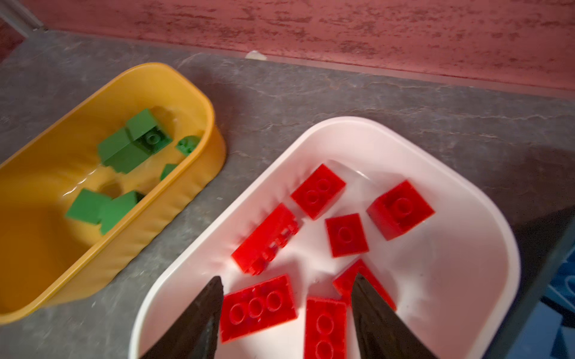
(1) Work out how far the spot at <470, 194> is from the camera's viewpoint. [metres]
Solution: 0.140 m.
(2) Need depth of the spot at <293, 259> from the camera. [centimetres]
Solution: 19.6 cm.
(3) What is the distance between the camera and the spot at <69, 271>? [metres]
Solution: 0.156 m.
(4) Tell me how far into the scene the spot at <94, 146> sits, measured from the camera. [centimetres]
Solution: 25.9 cm.
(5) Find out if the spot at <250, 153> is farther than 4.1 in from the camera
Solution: Yes.
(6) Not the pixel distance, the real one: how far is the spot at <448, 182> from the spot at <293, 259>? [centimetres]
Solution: 14.1 cm.
